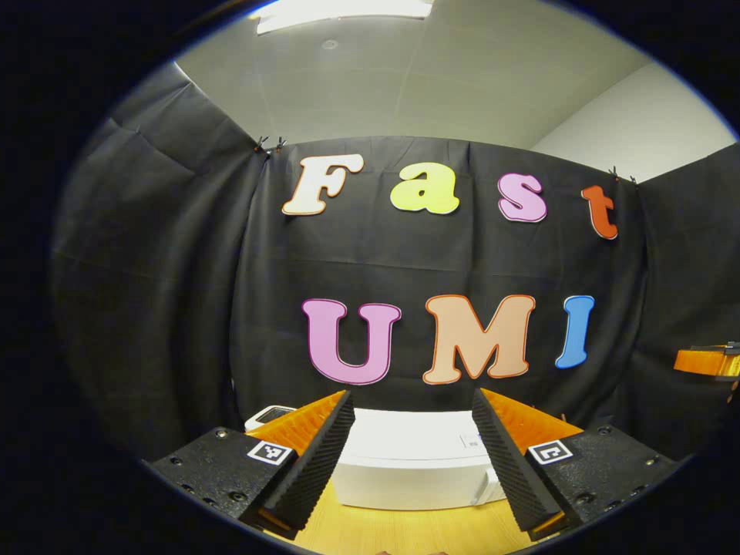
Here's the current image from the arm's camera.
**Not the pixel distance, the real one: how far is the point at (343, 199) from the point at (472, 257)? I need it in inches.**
roughly 18.7 inches

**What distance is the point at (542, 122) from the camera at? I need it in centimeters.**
roughly 134.1 centimeters

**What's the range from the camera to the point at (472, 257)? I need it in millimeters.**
roughly 674 millimeters

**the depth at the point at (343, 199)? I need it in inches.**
roughly 31.6 inches

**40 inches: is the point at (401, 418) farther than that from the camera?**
no

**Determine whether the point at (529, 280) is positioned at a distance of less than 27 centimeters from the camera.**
no

